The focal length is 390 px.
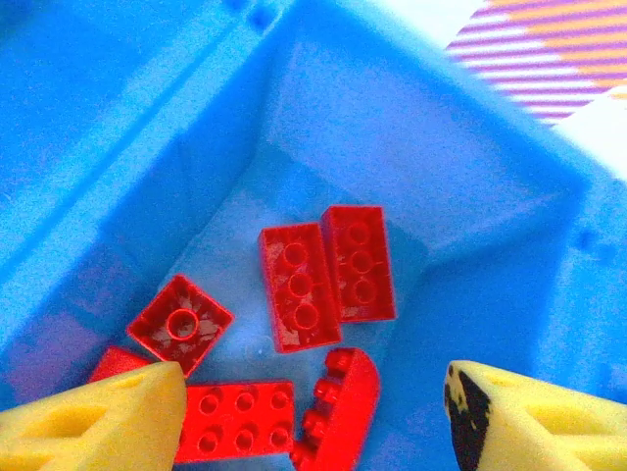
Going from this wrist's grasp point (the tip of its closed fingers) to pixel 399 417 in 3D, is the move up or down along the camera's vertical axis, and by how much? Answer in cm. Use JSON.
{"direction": "down", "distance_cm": 4.6}

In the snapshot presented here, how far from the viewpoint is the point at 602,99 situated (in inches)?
8.79

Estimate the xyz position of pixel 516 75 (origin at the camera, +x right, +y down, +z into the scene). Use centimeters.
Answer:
(13.0, -10.1, 23.8)

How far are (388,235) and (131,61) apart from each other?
189mm

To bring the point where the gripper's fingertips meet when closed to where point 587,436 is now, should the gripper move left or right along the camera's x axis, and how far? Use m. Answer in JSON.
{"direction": "right", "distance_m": 0.041}

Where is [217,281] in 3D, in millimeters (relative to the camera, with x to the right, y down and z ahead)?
(-50, 24, 211)

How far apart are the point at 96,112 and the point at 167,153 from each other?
140 millimetres

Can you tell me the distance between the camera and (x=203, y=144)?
0.449ft

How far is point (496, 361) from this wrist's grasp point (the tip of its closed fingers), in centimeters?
8.2

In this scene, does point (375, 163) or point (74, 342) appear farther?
point (375, 163)

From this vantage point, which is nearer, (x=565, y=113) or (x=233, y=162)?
(x=233, y=162)

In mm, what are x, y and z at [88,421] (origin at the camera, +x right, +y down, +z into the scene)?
(-41, 34, 71)

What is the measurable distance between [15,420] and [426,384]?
0.490ft

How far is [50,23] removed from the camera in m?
0.224

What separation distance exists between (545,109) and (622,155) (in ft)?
0.185

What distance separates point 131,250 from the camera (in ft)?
0.434

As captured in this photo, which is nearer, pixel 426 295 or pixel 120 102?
pixel 120 102

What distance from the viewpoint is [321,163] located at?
230mm

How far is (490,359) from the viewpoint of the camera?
0.467 ft

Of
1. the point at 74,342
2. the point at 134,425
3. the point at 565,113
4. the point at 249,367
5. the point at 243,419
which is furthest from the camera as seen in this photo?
the point at 565,113

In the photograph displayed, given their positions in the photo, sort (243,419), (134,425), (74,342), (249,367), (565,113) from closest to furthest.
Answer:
(134,425)
(74,342)
(243,419)
(249,367)
(565,113)

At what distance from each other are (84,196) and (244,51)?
0.223 feet

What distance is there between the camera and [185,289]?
17.9 cm

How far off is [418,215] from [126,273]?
0.154m

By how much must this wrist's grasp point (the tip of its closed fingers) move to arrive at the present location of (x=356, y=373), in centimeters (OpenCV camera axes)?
(2.1, 3.0, 9.2)

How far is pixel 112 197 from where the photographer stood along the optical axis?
104 millimetres

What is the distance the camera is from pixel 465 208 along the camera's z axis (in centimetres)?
19.4
